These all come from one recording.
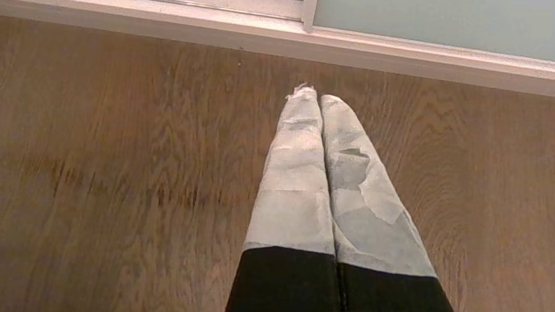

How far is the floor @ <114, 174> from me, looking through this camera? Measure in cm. 69.7 centimeters.
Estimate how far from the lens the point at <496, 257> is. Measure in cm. 68.7 centimeters.
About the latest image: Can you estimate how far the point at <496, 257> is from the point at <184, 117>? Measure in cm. 55.7 centimeters.
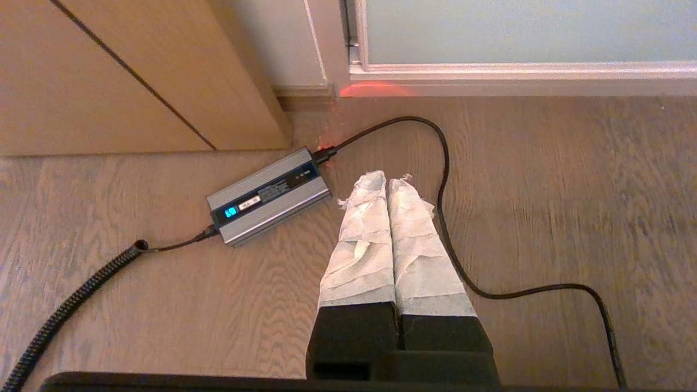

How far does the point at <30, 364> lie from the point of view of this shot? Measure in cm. 67.3 centimeters.
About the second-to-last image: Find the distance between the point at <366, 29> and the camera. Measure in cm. 66.9 centimeters.
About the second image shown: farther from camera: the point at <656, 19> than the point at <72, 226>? No.
